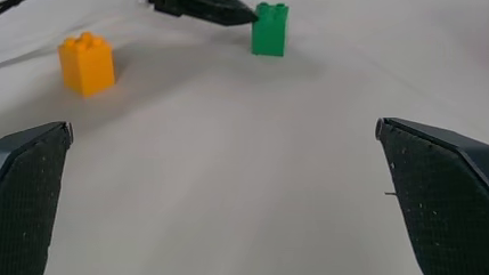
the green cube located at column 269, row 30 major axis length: 4.8cm
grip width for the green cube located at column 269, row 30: 2.9cm
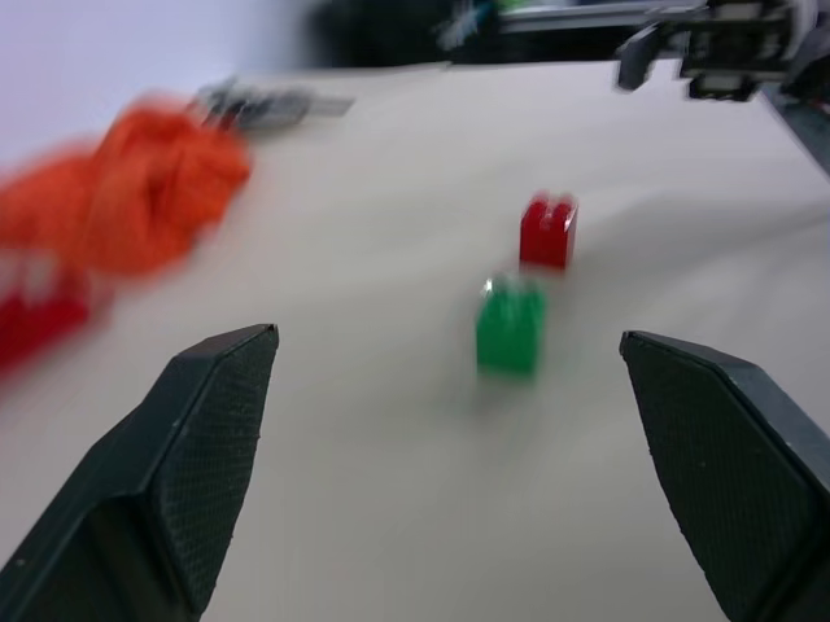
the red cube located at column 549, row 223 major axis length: 4.9cm
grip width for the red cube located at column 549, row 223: 3.5cm
